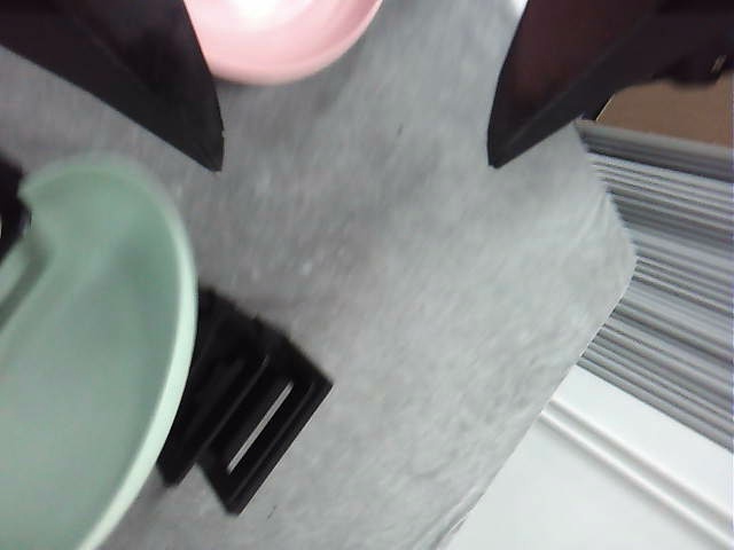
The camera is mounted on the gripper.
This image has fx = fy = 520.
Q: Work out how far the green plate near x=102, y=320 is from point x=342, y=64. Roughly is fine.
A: Approximately 25 centimetres.
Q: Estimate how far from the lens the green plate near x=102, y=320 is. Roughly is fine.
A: Approximately 24 centimetres.
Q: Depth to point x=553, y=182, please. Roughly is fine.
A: Approximately 57 centimetres.
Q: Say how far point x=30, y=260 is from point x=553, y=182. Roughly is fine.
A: Approximately 50 centimetres.
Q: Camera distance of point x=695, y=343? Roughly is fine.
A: Approximately 129 centimetres.
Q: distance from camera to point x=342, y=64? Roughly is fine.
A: Approximately 38 centimetres.
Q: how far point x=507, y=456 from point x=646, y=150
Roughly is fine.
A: Approximately 124 centimetres.
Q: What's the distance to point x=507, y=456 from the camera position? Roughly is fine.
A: Approximately 74 centimetres.
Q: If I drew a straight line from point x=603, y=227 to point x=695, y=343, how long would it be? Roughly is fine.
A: Approximately 85 centimetres.
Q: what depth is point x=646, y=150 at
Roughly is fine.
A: Approximately 157 centimetres.
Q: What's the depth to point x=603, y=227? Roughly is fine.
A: Approximately 66 centimetres.
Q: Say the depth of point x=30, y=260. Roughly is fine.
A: Approximately 28 centimetres.
